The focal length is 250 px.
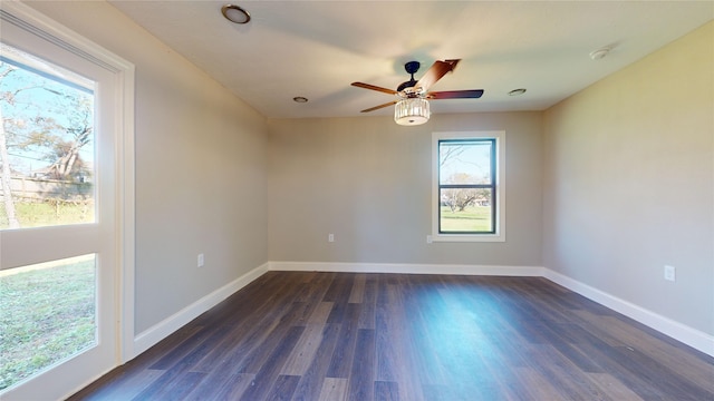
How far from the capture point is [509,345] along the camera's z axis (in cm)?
190

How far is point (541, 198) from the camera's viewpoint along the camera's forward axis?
3.59 m

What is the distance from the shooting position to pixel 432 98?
226cm

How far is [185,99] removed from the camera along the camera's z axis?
7.30 ft

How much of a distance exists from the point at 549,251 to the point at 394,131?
8.92 ft

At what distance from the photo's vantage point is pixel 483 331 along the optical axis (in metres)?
2.11

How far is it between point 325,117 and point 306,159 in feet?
2.31

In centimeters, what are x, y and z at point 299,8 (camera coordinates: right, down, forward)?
(-37, -123, 161)

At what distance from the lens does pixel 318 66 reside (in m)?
2.32

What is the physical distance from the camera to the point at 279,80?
2.62m

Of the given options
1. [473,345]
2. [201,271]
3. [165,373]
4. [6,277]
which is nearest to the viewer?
[6,277]

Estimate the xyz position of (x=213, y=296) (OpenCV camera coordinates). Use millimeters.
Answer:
(-1471, 990, 2584)

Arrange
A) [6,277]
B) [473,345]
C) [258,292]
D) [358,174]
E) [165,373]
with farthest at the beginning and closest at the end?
[358,174]
[258,292]
[473,345]
[165,373]
[6,277]

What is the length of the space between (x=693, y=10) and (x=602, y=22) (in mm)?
489

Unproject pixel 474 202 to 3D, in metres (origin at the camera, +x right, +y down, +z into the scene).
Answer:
(1.76, 0.03, 3.77)

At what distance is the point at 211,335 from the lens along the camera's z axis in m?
2.03

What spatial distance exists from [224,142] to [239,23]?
1.37 metres

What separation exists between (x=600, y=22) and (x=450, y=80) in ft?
3.76

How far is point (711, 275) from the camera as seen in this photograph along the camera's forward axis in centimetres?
178

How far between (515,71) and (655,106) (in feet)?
3.69

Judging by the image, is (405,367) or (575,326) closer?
(405,367)

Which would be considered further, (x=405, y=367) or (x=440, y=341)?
(x=440, y=341)
